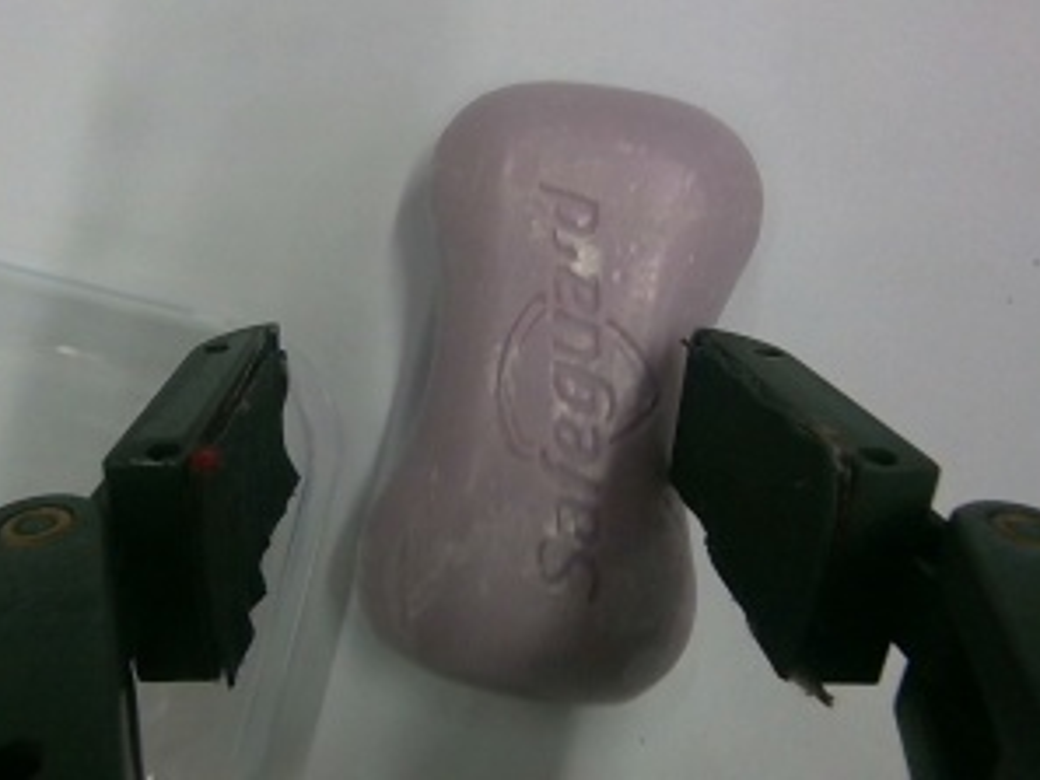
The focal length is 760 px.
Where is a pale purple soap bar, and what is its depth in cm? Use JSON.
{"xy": [523, 578], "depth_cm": 10.7}
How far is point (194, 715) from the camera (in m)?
0.14
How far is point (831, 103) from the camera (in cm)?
13.6
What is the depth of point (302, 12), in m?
0.15
